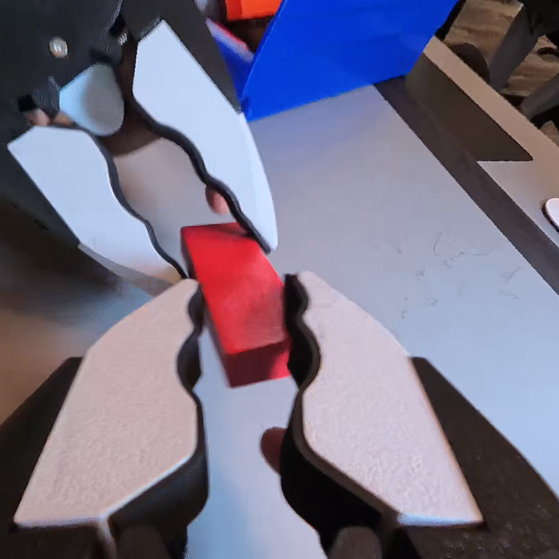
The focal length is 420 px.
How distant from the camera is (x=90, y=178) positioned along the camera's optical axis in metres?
0.154

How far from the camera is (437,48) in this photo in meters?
0.596

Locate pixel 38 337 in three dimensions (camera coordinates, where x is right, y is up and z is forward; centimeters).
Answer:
(-10.8, -2.6, 17.7)

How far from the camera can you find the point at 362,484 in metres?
0.066

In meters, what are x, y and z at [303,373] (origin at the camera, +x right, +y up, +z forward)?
(0.005, -0.023, 0.100)

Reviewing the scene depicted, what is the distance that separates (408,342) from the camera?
0.245 m

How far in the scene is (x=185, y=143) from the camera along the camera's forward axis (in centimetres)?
16.5

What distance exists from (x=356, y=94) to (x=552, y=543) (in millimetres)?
436

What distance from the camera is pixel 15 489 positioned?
61 mm

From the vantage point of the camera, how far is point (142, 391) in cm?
8.1

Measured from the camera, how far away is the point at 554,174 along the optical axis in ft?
1.489

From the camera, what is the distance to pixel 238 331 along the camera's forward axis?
12.7 cm

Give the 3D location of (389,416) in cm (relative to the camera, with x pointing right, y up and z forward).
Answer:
(2.0, -2.6, 7.9)
